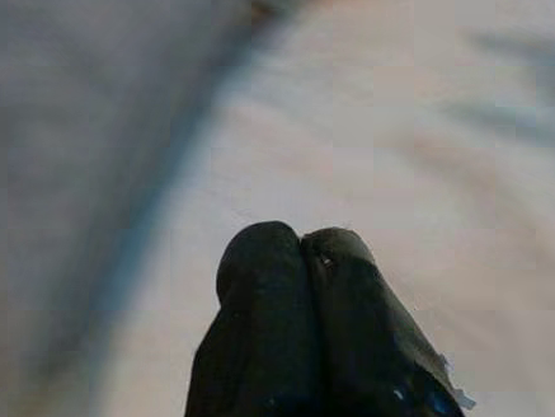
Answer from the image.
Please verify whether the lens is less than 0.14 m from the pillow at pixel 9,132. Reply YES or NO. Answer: NO
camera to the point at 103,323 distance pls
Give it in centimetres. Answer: Depth: 24.8 cm.
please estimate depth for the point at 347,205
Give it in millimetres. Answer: It's about 279 mm away.
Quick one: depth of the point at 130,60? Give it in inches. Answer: It's roughly 8.8 in from the lens.
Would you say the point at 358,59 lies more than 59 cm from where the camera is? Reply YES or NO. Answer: NO
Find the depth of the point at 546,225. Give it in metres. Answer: It's 0.266 m away.
